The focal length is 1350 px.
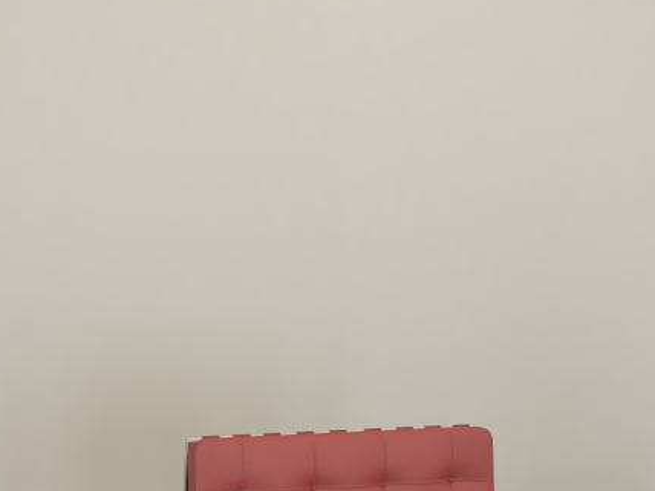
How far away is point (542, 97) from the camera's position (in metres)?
4.25

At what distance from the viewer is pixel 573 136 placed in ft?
14.1

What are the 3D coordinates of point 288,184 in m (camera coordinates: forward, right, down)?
(4.07, -0.12, -0.18)

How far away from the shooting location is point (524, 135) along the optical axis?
4.25 meters

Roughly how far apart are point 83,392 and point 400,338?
99 cm

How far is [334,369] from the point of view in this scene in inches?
166

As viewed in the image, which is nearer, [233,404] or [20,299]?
[20,299]

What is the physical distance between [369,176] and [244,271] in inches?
18.8

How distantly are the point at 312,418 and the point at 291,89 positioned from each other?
1.02 m

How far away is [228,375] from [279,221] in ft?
1.63

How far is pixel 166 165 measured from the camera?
13.0 feet

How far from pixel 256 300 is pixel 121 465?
2.11 feet

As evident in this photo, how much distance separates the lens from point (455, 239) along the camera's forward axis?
4.26m

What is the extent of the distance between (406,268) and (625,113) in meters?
0.84

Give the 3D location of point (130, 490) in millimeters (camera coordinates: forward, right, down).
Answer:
(4118, -598, 743)

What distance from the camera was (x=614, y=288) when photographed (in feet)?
14.6

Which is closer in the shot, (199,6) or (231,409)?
(199,6)

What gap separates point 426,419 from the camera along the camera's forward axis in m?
4.35

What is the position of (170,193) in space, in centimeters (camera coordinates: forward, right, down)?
(397, -46, -15)

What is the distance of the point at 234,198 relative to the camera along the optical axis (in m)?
4.03
